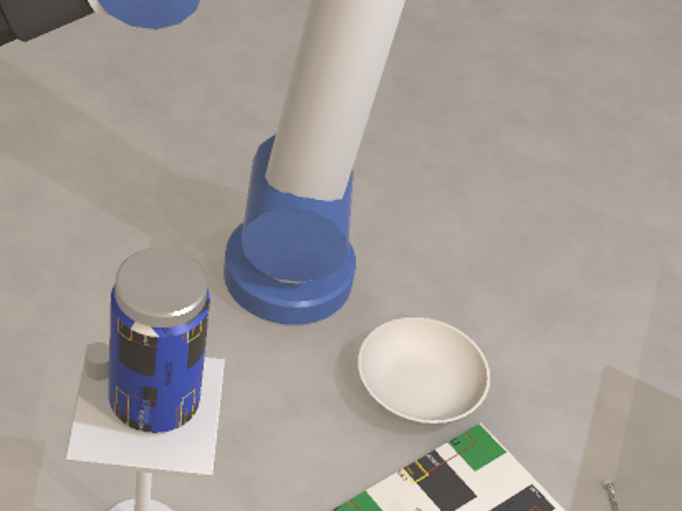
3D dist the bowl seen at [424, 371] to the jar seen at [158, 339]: 0.5 metres
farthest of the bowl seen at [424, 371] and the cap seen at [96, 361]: The bowl
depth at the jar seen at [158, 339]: 1.0 metres
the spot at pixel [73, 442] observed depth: 1.0 metres
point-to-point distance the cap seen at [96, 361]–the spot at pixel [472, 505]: 0.4 metres
